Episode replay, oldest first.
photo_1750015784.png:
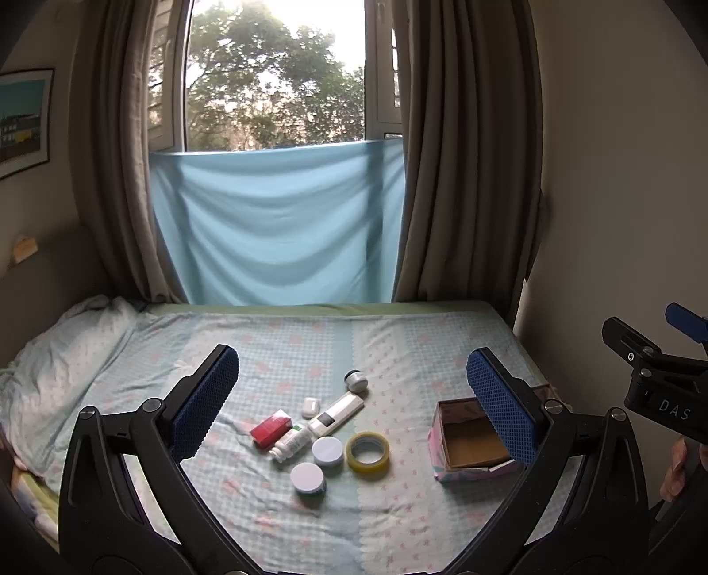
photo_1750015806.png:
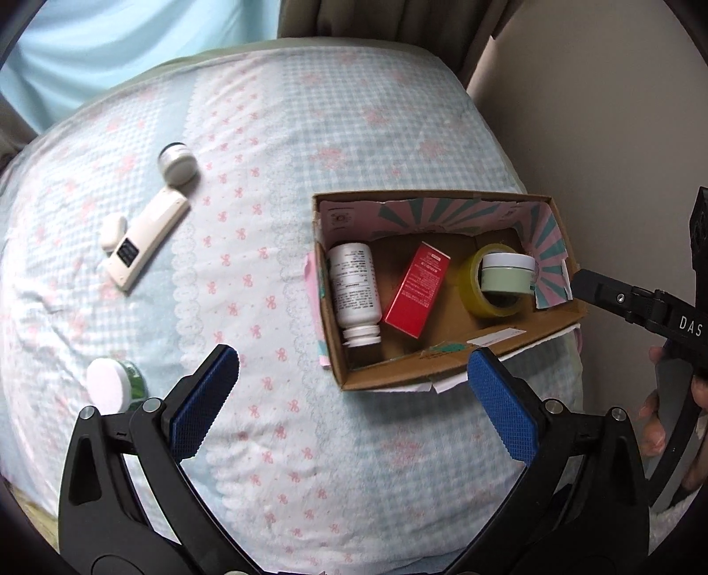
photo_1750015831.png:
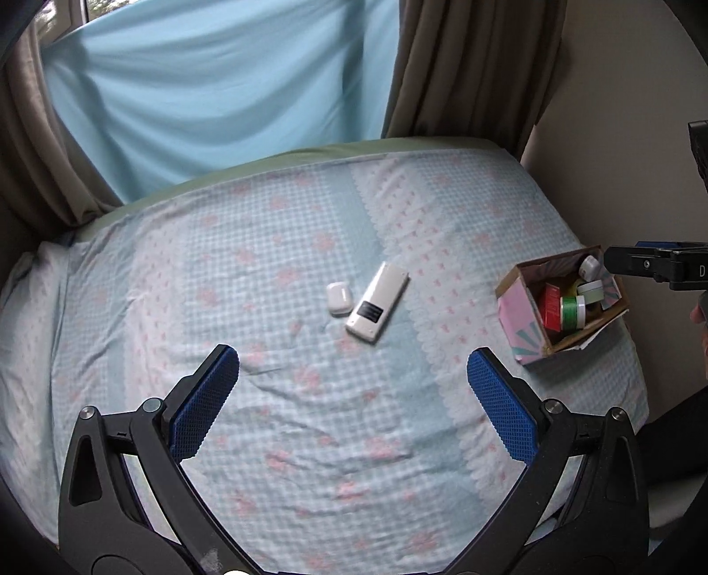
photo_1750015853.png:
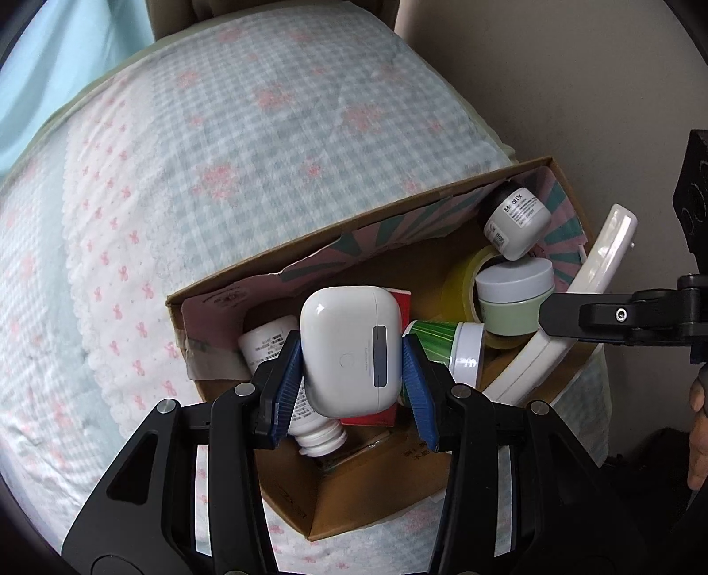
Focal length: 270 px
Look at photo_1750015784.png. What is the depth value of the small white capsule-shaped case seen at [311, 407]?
651mm
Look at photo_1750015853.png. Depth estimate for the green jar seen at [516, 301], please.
166mm
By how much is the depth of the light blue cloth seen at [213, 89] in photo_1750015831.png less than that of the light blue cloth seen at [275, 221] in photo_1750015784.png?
512mm
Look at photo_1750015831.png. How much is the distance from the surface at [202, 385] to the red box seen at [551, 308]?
577mm
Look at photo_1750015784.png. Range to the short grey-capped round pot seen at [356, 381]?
691mm
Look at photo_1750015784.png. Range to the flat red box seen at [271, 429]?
561mm
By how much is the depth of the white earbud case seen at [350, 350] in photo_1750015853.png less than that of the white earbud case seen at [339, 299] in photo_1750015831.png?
396mm
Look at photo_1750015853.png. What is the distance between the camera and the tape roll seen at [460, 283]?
205mm
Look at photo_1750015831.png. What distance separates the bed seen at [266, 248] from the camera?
564mm
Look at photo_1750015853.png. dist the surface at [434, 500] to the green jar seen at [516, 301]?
143mm
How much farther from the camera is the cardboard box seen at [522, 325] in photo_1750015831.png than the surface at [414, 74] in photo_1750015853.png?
119mm
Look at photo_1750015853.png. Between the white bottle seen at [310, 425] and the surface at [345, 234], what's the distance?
127mm
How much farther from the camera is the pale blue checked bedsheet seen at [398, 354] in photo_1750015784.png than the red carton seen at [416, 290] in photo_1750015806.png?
551mm
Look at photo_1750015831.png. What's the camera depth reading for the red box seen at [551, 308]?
439mm
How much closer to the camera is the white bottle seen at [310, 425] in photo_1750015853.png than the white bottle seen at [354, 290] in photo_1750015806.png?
106mm
